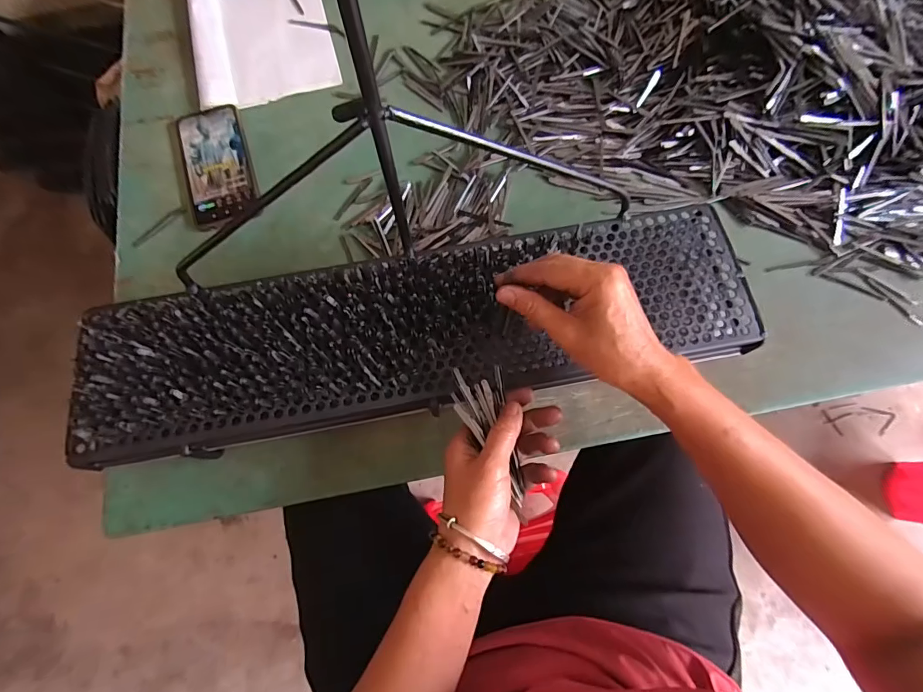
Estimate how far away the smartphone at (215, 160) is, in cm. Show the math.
Edge pixels: (201, 111), (228, 219)
Actual span across the view ~ 13.2 cm
Apparent span = sqrt((228 - 201)**2 + (219 - 111)**2) = 111 px
Focal length ~ 440 px
Distance = focal length * actual span / apparent span = 440 * 13.2 / 111 = 52.3 cm
